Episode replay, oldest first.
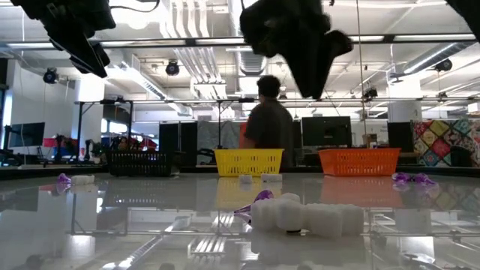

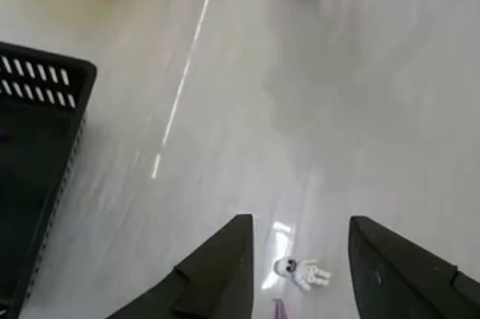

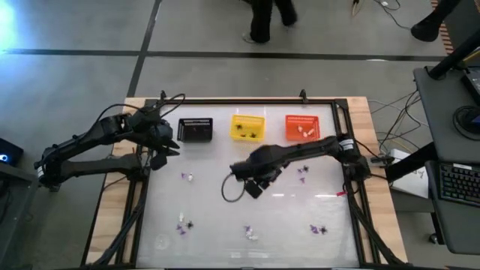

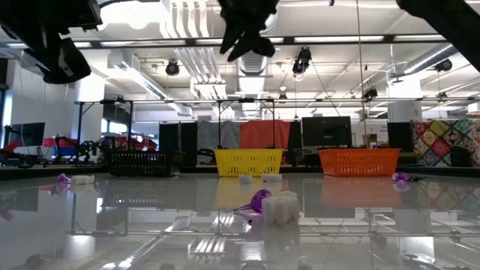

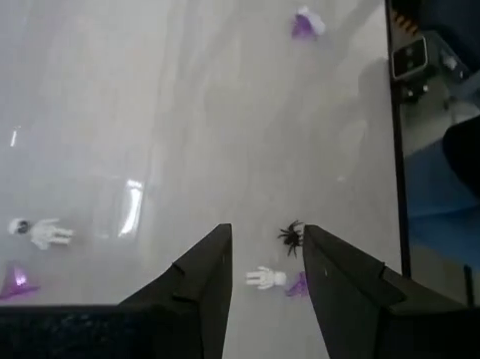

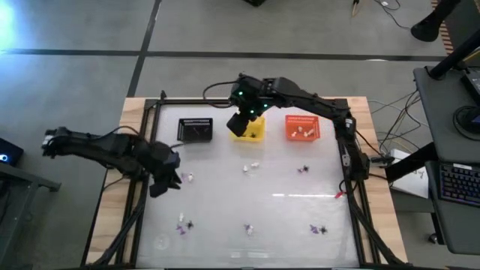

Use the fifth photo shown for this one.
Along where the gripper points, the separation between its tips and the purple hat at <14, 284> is 6.5 cm.
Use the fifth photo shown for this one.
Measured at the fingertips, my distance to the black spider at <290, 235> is 19.3 cm.
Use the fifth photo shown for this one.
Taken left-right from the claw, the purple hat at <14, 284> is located 14.7 cm to the left.
